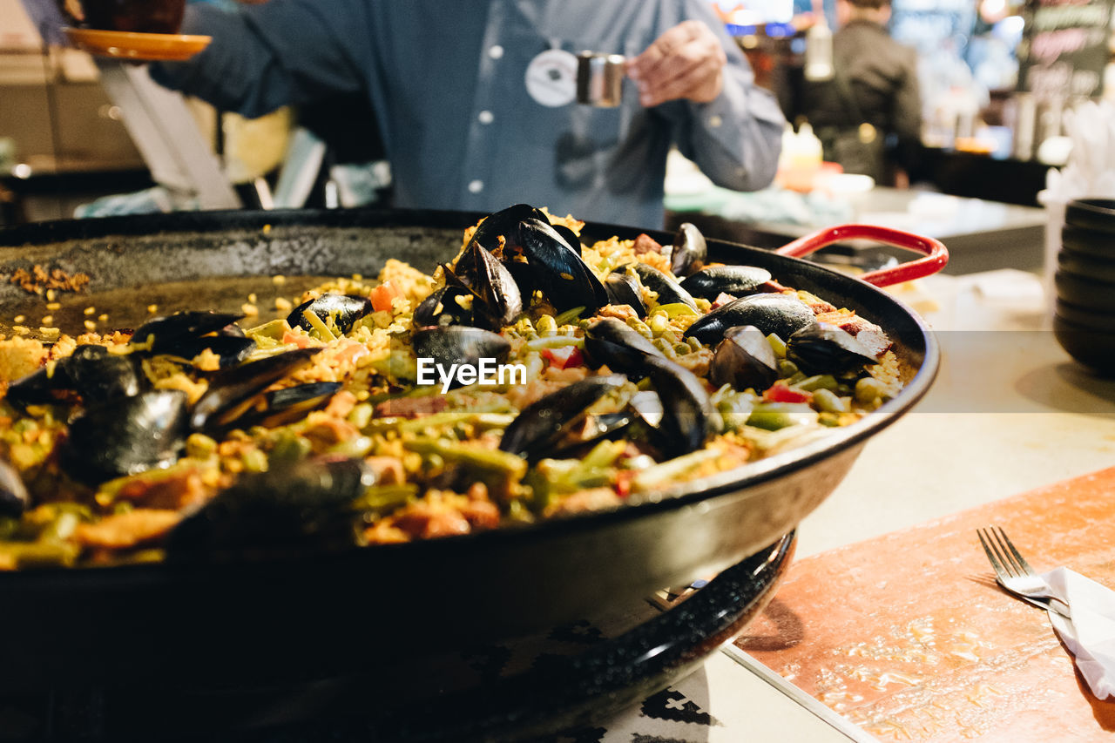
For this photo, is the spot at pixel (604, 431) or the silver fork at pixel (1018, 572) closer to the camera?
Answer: spot at pixel (604, 431)
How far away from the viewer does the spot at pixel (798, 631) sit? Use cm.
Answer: 63.3
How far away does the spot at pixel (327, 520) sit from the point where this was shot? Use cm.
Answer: 42.0
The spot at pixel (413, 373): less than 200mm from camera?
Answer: Nope
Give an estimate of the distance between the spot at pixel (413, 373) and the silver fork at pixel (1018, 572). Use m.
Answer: 0.419
